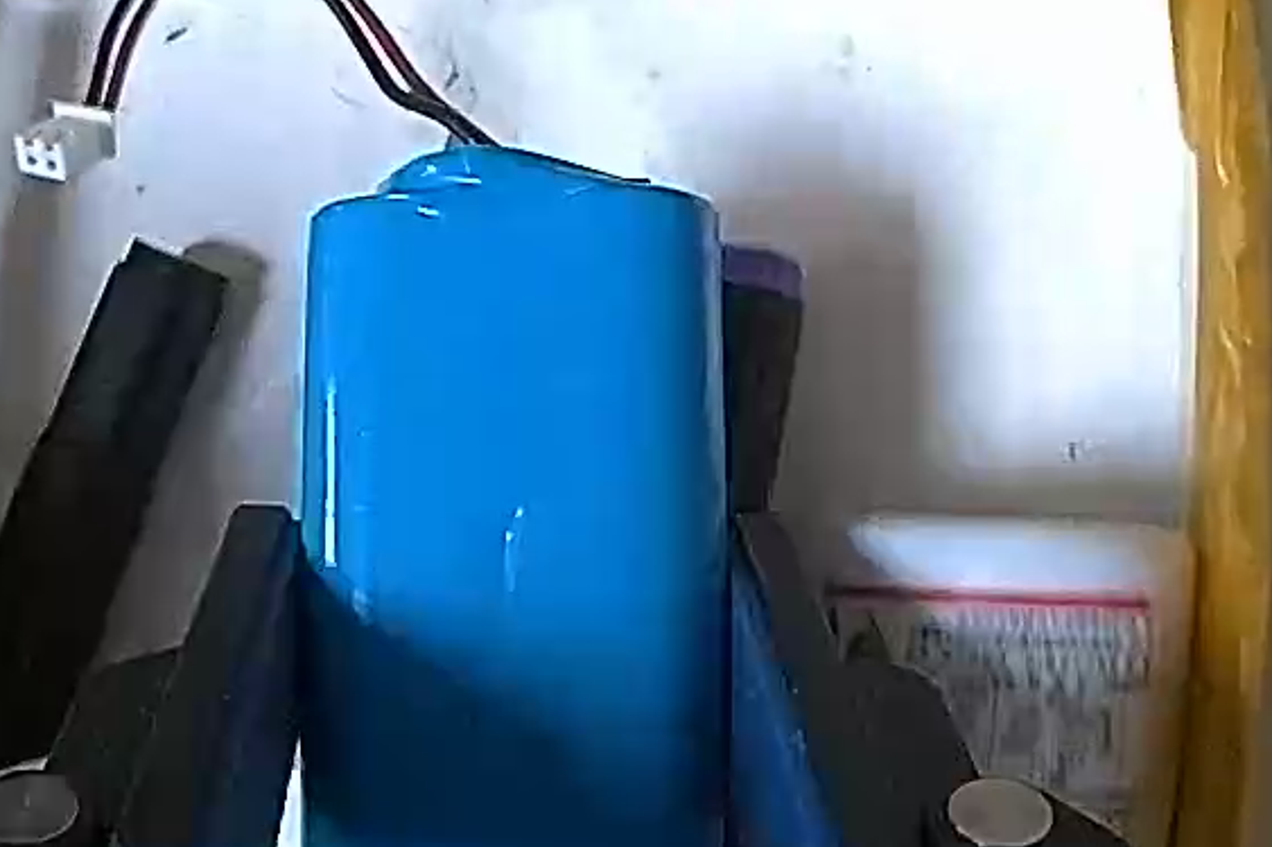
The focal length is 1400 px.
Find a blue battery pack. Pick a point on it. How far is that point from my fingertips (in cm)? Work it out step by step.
Where the fingertips would meet: pixel (516, 612), depth ≈ 12.9 cm
Blue battery pack: pixel (511, 321), depth ≈ 11.1 cm
Ahead = object depth − fingertip depth = 11.1 − 12.9 = -1.8 cm
Right of the fingertips ≈ -0.1 cm
Down from the fingertips ≈ -2.9 cm
Distance = √(ahead² + right² + down²) = √((-1.8)² + (-0.1)² + (-2.9)²) = 3.4 cm
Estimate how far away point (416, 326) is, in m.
0.11
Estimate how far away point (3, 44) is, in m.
0.20
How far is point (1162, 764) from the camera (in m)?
0.10
